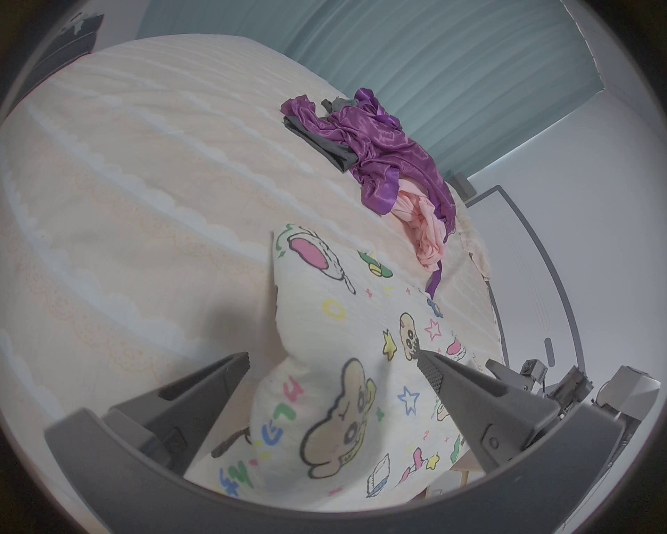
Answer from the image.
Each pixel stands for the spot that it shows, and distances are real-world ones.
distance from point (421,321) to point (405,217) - 219 mm
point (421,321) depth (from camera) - 173 mm
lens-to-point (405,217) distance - 324 mm
